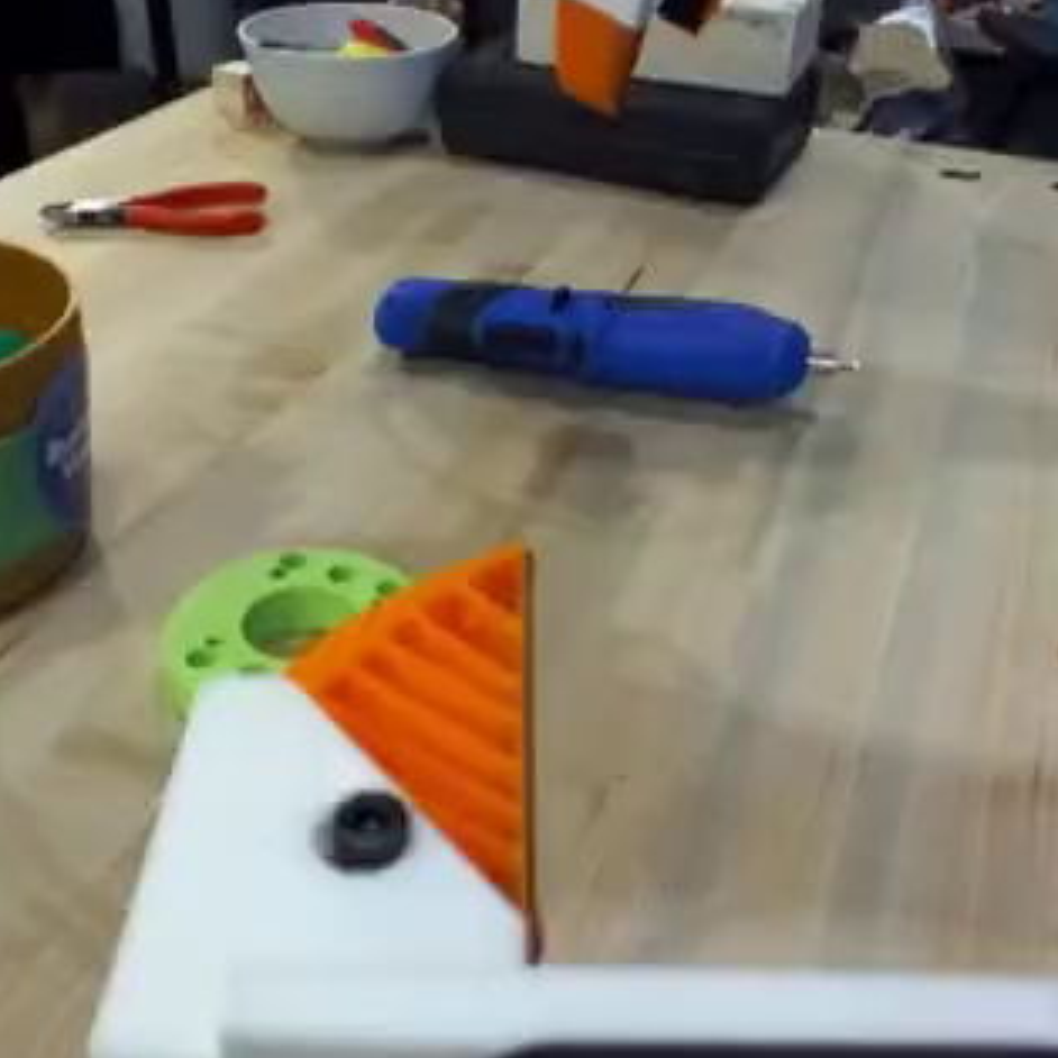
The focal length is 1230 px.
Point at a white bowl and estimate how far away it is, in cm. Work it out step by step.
Position in the image: (345, 65)
Edges: (251, 74), (436, 74)
Size in pixels = 436 − 251 = 185 px
Real size ≈ 12.4 cm
Depth = focal length × real size ÷ size in pixels = 1230 × 12.4 ÷ 185 = 82.4 cm
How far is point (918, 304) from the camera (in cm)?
68.0
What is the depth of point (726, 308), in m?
0.564
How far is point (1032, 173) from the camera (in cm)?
86.7
